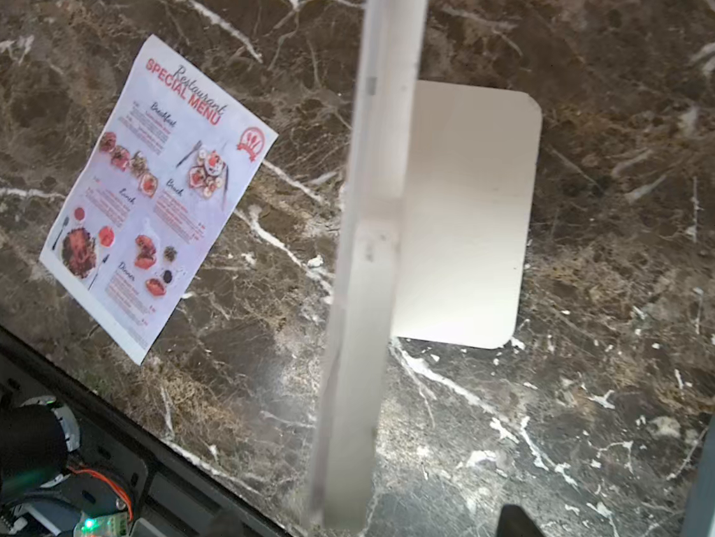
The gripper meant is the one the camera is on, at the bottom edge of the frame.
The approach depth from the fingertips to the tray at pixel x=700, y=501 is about 9.9cm.
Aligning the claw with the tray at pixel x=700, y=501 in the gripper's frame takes 17.9cm to the right and 11.4cm down.
